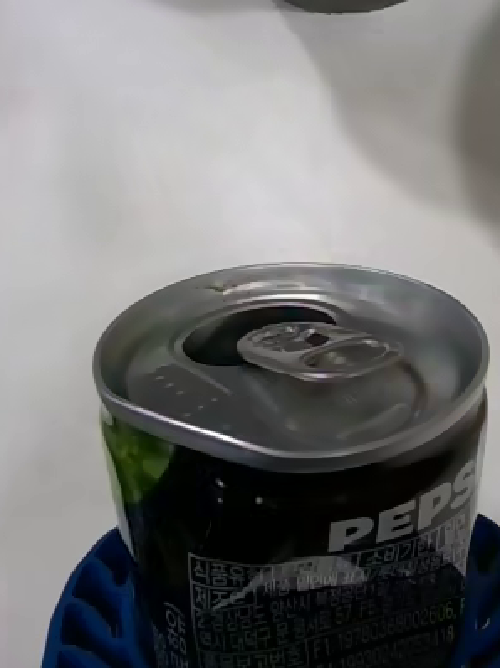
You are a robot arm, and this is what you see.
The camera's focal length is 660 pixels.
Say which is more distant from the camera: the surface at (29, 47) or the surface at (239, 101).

surface at (29, 47)

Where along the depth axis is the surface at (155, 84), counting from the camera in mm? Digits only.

383

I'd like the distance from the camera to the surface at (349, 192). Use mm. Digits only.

319

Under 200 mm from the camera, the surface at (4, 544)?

Nope.

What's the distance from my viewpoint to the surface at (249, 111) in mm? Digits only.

354

